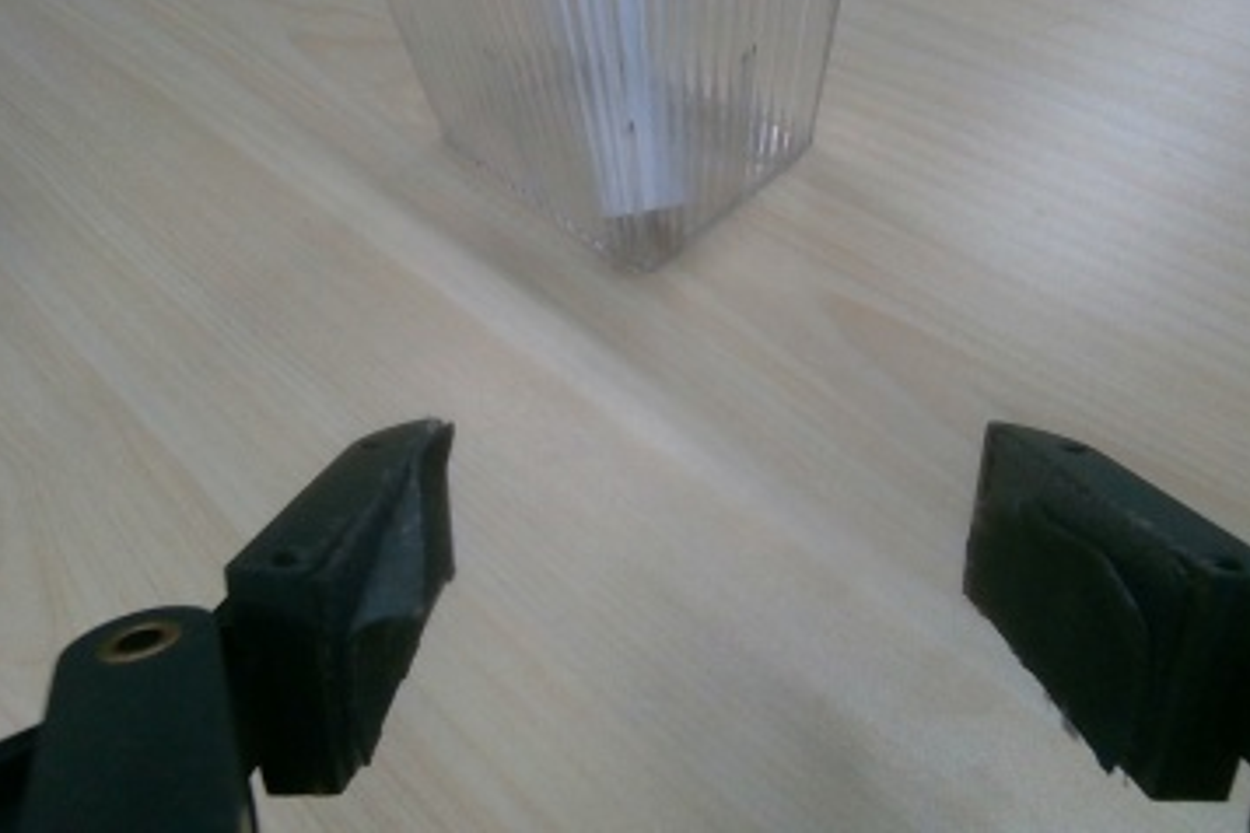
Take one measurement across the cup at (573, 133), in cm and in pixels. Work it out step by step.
True span ≈ 11.7 cm
Opposite edges: (442, 133), (814, 133)
Span in the image = 814 - 442 = 372 px
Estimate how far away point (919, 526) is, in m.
0.172
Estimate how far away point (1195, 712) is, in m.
0.068
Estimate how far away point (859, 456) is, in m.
0.183
